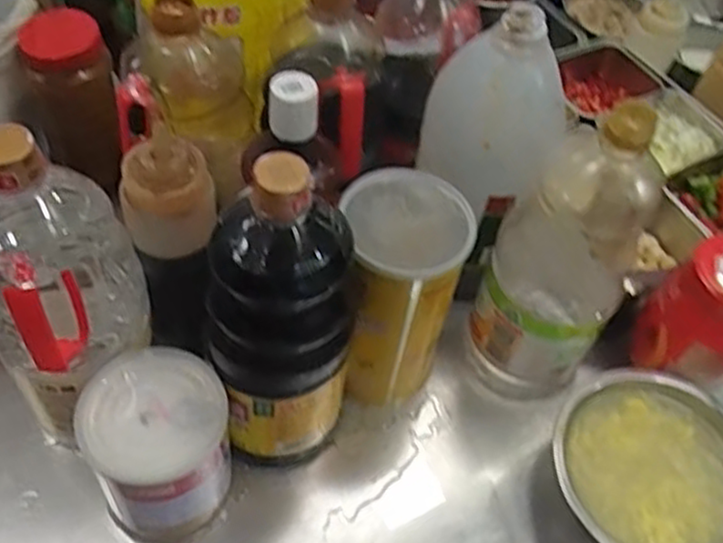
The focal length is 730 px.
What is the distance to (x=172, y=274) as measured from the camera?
0.597 meters

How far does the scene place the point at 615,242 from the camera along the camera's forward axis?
1.863ft

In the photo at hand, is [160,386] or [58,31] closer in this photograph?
[160,386]

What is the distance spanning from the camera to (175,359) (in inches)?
20.74

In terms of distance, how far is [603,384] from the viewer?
0.620 metres

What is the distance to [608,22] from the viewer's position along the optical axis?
3.516 ft

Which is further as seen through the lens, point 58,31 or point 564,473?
point 58,31

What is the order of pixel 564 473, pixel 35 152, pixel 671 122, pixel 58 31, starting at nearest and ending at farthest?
1. pixel 35 152
2. pixel 564 473
3. pixel 58 31
4. pixel 671 122

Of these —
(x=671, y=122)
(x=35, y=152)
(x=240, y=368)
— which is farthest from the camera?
(x=671, y=122)

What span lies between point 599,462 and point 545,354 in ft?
0.315

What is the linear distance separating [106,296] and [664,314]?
1.495 ft

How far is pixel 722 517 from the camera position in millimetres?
576

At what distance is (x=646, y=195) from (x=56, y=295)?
1.437 ft

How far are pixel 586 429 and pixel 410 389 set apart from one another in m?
0.155

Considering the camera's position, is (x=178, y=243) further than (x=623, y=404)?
No

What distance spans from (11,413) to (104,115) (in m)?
0.293

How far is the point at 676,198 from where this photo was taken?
2.619 feet

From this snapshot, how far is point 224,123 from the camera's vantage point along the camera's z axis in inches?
24.42

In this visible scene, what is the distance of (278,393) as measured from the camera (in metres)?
0.521

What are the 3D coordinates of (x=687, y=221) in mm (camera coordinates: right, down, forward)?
(347, -53, 775)

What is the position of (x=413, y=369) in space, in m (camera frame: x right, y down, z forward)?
(0.047, 0.087, 0.650)

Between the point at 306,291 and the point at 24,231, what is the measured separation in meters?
0.203

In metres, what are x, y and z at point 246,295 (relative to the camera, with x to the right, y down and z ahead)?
(-0.073, 0.015, 0.462)
